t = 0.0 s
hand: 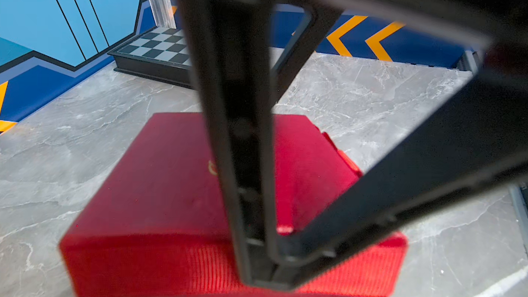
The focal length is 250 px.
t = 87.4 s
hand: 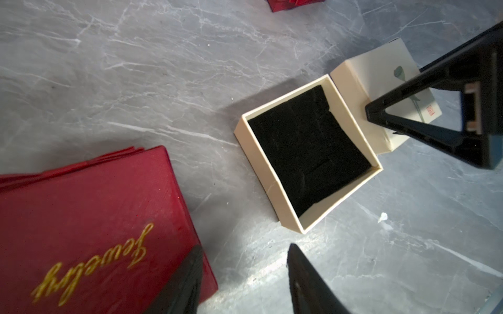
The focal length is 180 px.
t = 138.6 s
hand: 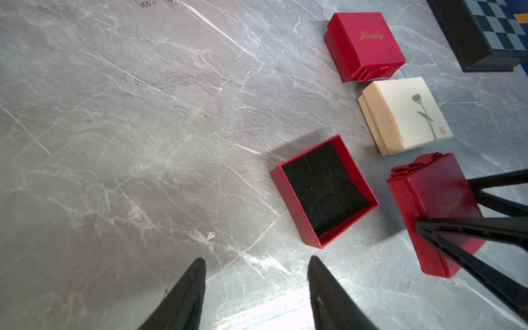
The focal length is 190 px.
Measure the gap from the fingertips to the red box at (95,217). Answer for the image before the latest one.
about 7.8 centimeters
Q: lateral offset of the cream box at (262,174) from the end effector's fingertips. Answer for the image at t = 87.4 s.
right: 1.2 centimeters
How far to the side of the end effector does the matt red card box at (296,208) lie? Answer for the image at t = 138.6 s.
right: 3.7 centimeters
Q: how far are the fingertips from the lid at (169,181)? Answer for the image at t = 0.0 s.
about 4.6 centimeters
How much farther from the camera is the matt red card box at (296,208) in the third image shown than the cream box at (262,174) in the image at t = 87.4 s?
4.9 centimeters
